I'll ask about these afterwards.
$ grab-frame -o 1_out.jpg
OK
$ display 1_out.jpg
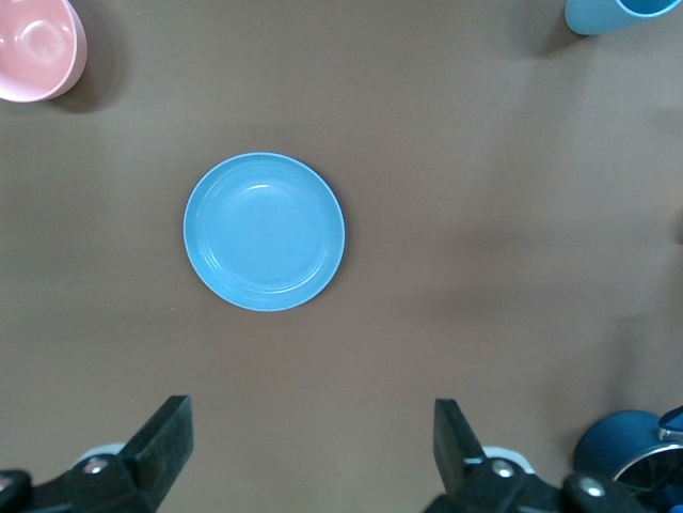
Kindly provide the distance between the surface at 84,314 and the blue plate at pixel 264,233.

0.276 m

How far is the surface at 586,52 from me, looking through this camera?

0.481 m

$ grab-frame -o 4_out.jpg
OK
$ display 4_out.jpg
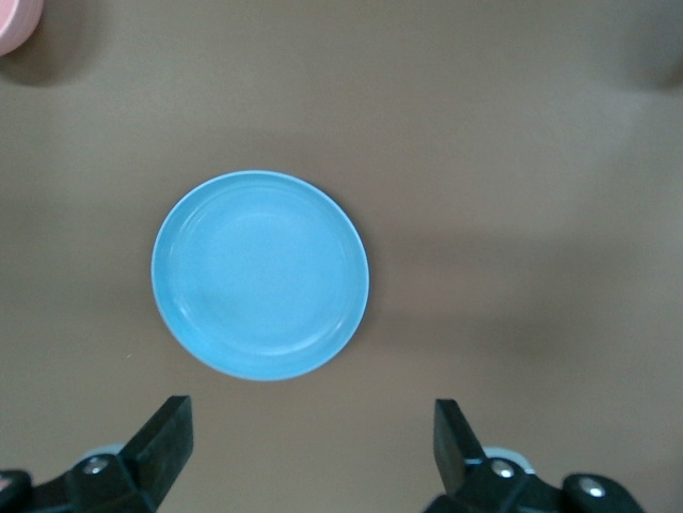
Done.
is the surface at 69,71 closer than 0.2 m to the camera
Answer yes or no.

no

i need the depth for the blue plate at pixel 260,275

0.394 m

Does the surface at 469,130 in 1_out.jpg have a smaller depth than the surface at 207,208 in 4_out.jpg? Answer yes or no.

no

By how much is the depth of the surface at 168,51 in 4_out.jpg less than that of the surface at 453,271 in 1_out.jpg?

0.189 m

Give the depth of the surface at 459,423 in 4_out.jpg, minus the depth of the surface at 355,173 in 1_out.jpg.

-0.387 m

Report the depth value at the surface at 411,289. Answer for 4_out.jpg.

0.401 m

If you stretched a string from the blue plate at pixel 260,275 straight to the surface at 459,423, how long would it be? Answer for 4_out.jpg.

0.293 m

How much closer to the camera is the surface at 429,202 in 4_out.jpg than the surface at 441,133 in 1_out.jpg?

0.120 m

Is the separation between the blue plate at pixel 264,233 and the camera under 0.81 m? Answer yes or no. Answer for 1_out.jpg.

yes

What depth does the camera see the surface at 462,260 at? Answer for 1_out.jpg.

0.540 m

